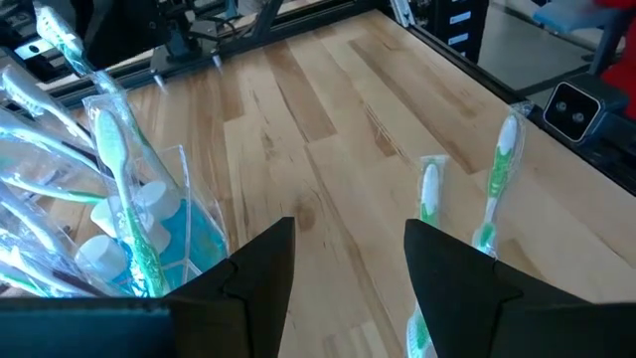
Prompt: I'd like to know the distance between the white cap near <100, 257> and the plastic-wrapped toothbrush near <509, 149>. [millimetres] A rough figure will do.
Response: Around 333 millimeters.

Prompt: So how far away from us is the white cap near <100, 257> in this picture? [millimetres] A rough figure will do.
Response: Around 190 millimeters.

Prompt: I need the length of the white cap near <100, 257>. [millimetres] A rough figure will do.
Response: Around 29 millimeters.

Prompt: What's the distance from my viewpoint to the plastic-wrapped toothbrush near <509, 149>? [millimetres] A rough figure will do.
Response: Around 296 millimeters.

